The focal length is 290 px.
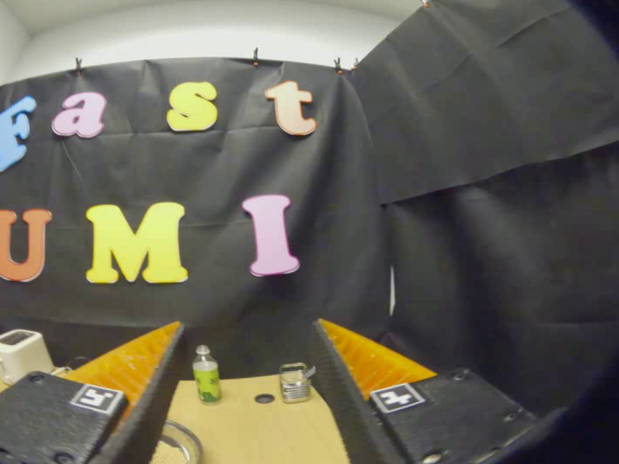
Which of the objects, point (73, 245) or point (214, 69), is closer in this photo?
point (73, 245)

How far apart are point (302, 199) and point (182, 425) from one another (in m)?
0.846

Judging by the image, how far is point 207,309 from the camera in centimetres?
82.9

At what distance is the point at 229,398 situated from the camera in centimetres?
62.5

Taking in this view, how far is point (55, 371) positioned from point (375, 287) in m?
1.179

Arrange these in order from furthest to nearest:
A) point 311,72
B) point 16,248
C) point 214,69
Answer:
point 311,72, point 214,69, point 16,248

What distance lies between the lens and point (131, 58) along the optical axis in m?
0.777

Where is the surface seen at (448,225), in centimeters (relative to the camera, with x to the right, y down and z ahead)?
(41.2, -1.6, 75.2)

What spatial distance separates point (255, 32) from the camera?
107.2cm

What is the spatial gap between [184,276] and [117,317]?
0.298 meters

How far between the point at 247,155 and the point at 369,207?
1.585ft

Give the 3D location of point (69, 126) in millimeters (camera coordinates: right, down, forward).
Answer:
(-833, -431, 649)

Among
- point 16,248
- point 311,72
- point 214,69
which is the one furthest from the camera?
point 311,72

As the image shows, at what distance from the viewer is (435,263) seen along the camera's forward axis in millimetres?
803

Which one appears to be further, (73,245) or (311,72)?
(311,72)

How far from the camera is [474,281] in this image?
0.670m

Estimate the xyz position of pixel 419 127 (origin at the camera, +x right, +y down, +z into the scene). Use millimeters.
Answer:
(372, -366, 797)

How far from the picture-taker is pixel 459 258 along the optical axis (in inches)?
28.42

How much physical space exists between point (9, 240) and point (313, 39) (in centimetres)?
172.9

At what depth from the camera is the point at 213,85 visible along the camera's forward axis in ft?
2.900

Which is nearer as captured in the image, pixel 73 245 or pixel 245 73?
pixel 73 245

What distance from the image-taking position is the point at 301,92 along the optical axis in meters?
0.987

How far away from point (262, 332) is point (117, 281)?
1.752 ft
